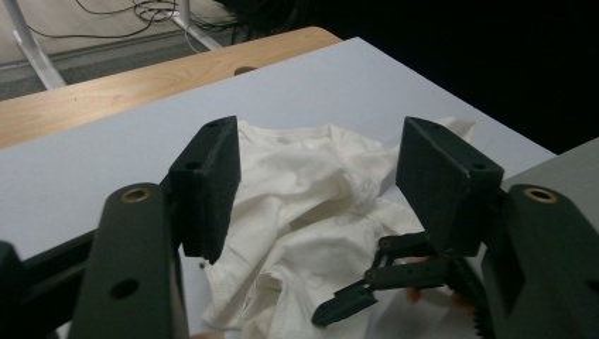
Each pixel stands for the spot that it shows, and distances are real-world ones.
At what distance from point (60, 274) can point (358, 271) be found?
205 millimetres

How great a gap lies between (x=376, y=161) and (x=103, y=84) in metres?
0.35

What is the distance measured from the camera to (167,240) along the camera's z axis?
0.06m

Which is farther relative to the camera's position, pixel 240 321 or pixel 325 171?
pixel 325 171

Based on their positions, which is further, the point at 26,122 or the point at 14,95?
the point at 14,95

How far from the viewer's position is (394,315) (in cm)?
24.1

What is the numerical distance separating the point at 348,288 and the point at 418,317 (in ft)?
0.29

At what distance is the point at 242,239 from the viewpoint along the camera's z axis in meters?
0.22

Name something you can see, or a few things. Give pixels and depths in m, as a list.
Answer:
- cloth [304, 212]: 0.250 m

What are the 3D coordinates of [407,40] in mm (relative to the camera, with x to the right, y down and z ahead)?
(372, -445, 1050)

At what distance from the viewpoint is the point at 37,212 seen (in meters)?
0.24

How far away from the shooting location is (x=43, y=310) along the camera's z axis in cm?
6.5

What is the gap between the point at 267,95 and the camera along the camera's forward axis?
0.40 metres

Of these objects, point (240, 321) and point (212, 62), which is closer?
point (240, 321)

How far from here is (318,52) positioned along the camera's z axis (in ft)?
1.67

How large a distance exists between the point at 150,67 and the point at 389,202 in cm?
36.5

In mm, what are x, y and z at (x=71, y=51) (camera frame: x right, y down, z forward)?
(-1059, -549, 1412)

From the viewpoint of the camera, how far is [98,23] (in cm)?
162.4
